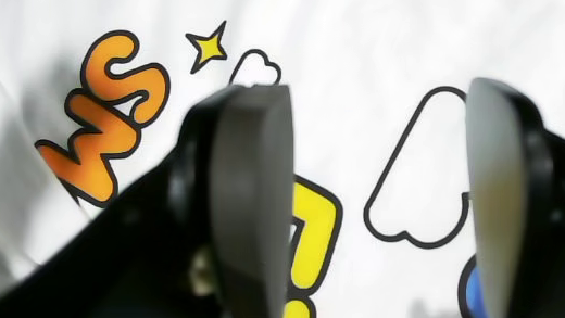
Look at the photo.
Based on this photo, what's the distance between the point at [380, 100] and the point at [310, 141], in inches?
1.4in
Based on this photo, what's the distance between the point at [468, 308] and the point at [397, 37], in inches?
4.5in
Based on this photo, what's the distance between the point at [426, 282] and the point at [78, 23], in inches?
8.4in
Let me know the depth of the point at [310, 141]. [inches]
10.0in
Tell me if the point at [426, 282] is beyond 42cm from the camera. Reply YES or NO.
NO
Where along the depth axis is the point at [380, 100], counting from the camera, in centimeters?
24.4cm
